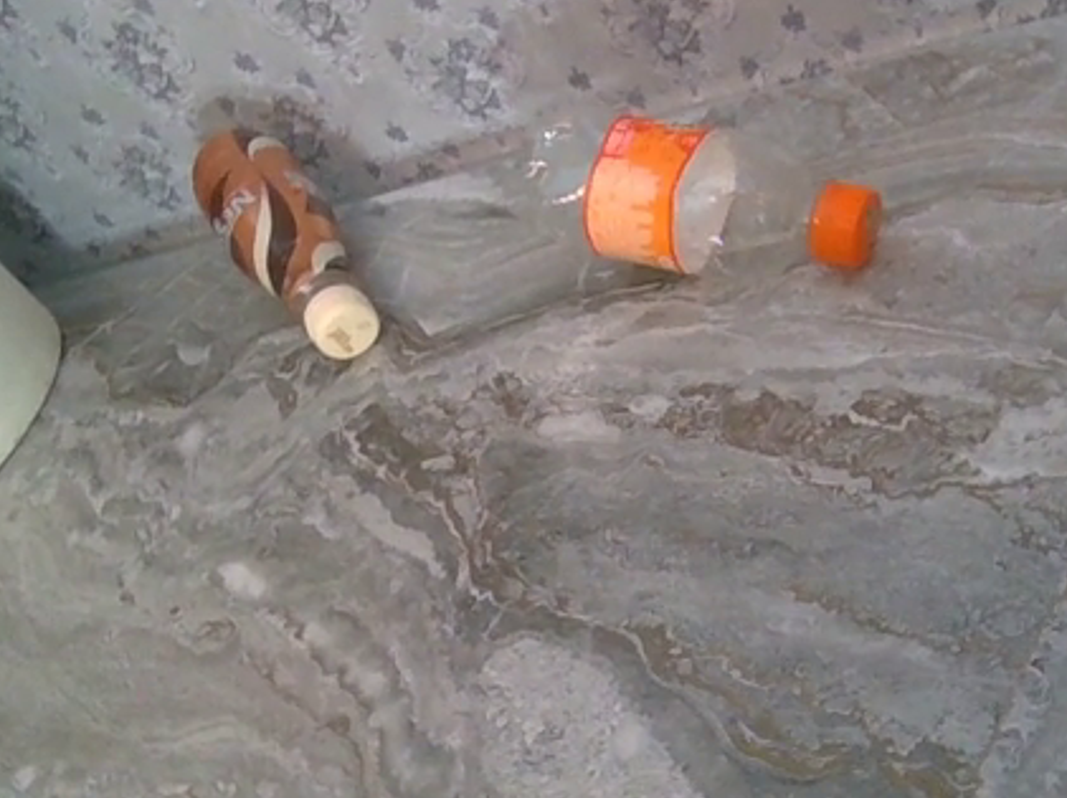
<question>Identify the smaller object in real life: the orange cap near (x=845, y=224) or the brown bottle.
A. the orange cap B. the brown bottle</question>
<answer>A</answer>
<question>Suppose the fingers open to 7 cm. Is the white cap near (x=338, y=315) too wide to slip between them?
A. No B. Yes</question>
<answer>A</answer>
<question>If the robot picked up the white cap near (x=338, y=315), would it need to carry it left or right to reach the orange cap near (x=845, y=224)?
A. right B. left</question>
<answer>A</answer>
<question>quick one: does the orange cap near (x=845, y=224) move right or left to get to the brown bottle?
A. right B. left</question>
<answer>B</answer>
